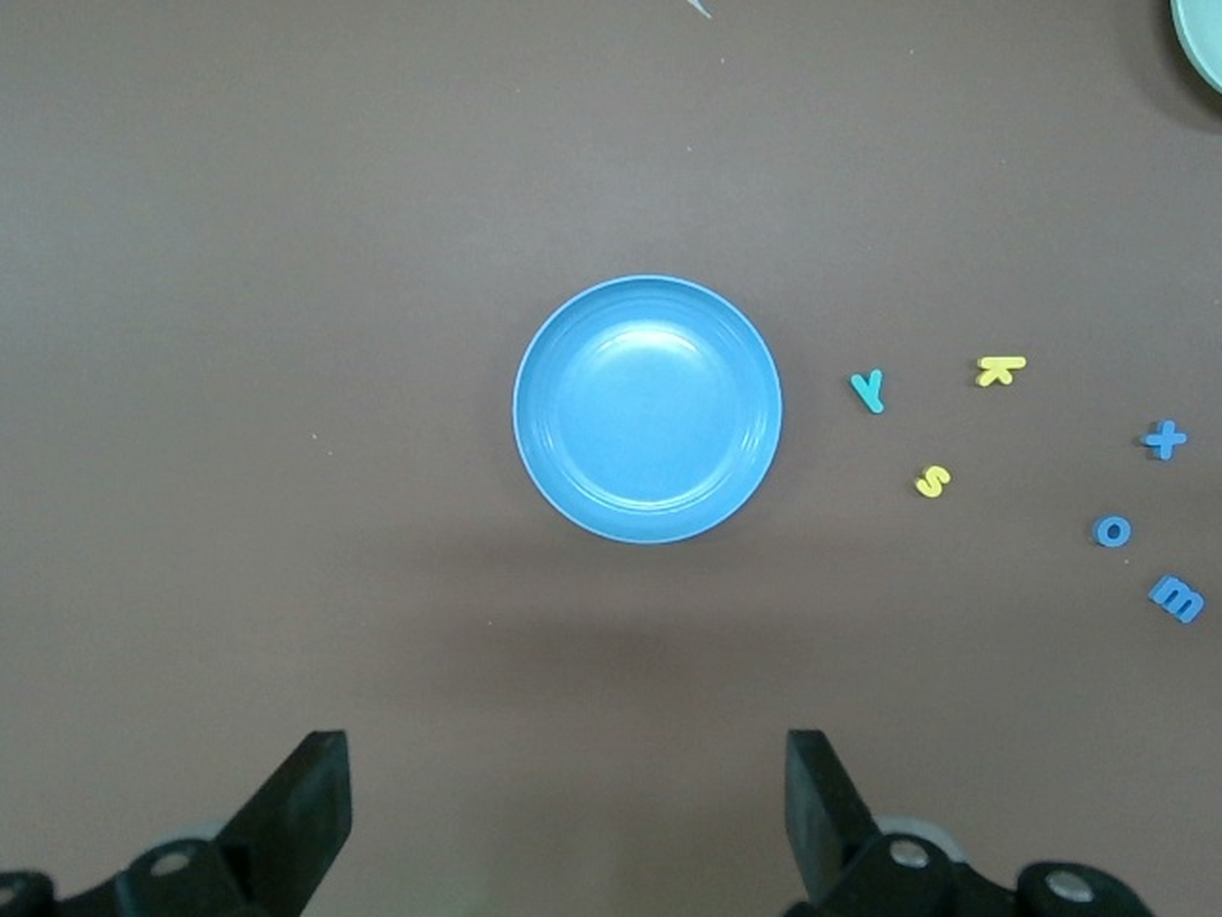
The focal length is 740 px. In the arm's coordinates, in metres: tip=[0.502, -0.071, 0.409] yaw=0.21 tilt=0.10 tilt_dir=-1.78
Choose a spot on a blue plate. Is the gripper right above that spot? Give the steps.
Blue plate: at (648, 409)
Spot straight below the gripper: (625, 453)
Error right in the image ≈ 0.018 m
Error up in the image ≈ 0.033 m
Image right, in the arm's axes = (cos(yaw), sin(yaw)) = (cos(0.21), sin(0.21)) = (0.978, 0.208)
Image up, in the arm's axes = (-sin(yaw), cos(yaw)) = (-0.208, 0.978)
Move = error right × image right + error up × image up = 0.018 × (0.978, 0.208) + 0.033 × (-0.208, 0.978) = (0.011, 0.036) m
New position = tip + move = (0.502, -0.071) + (0.011, 0.036) = (0.513, -0.035) m
Length of the move = √(0.011² + 0.036²) = 0.038 m
Lined up (within 0.02 m)? 0.038 ≥ 0.02, so no
